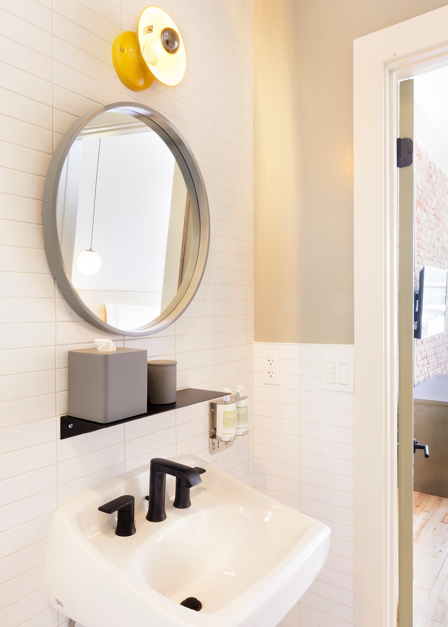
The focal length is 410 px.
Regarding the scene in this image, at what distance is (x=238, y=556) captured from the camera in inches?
39.0

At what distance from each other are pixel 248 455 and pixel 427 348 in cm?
80

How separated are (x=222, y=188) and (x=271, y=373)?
690 mm

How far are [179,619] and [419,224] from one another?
1.40 m

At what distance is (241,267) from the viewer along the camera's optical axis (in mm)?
1494

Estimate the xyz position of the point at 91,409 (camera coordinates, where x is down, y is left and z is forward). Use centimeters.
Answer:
(20, 27, 83)

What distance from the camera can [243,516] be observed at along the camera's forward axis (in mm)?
1082

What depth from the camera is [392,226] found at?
1286mm

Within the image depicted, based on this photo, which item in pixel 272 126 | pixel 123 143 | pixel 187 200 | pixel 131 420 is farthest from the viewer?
pixel 272 126

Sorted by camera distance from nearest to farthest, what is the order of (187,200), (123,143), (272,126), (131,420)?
(131,420) → (123,143) → (187,200) → (272,126)

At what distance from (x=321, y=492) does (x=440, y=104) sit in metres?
1.55

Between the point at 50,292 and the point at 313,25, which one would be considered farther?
the point at 313,25

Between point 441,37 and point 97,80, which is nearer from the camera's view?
point 97,80

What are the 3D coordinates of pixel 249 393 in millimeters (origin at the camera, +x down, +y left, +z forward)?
(304, -96, 1539)

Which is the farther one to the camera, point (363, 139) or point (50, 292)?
point (363, 139)

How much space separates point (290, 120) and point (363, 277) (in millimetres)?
643

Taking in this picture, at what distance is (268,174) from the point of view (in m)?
1.53

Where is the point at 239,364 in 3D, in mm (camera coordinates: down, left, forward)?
(184, -56, 1475)

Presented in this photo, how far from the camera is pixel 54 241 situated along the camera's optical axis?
83 centimetres

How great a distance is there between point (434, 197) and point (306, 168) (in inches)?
21.2

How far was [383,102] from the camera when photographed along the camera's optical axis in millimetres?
1258

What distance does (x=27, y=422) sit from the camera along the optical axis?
2.68 ft

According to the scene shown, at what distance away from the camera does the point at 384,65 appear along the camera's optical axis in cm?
125
